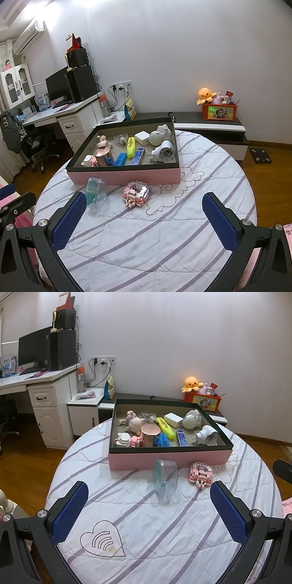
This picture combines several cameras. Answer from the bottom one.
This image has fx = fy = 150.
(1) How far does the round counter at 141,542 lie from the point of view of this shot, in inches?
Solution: Around 7.0 inches
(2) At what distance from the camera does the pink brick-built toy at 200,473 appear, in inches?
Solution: Around 10.9 inches
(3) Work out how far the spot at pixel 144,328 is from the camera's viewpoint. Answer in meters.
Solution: Around 1.100 meters
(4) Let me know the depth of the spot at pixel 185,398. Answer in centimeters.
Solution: Around 141.8 centimeters
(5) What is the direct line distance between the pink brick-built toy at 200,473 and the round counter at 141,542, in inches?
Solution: Around 6.9 inches
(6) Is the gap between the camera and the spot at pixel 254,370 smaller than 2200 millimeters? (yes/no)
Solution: Yes
